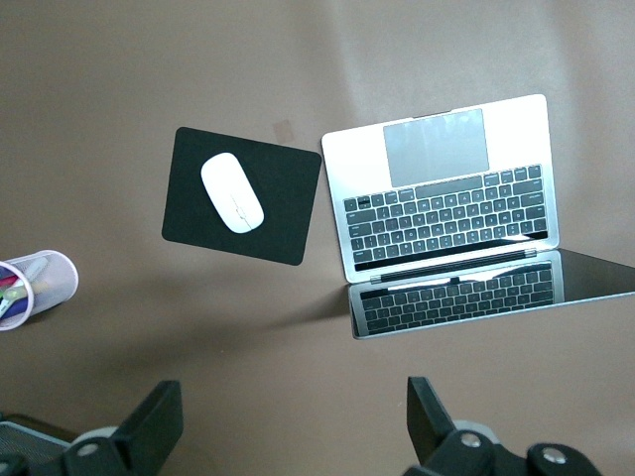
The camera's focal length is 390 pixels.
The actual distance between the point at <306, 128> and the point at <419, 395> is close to 44.8 centimeters.
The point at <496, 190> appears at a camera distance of 52.3 centimeters.
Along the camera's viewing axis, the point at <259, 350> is 57.4 centimeters out.
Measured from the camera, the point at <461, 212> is 52.8 centimeters away.
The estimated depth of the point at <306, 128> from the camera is 52.4 centimeters.
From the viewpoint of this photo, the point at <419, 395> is 13.1 centimeters away.
